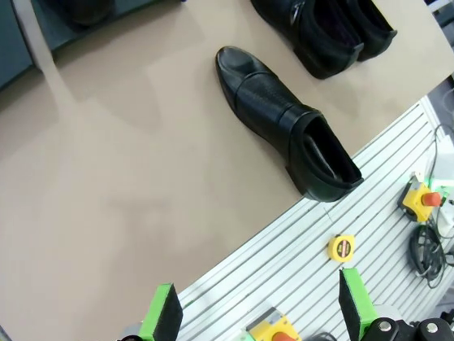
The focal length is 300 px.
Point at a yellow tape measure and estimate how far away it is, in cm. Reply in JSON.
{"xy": [340, 247], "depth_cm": 62.1}
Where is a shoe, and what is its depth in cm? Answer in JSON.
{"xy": [324, 174], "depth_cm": 37.5}
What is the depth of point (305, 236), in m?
0.62
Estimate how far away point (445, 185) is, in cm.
69.7
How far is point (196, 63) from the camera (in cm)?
40.1
